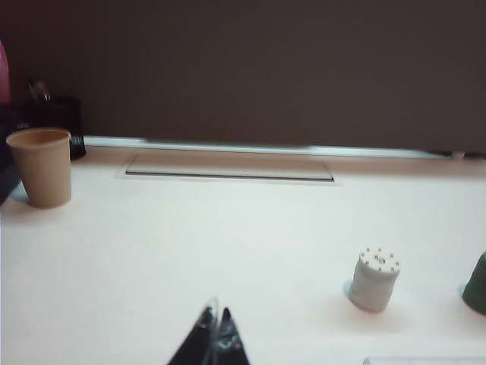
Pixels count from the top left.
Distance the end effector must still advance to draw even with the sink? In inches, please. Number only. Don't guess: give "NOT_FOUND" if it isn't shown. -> NOT_FOUND
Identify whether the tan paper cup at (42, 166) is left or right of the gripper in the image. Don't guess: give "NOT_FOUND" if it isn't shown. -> left
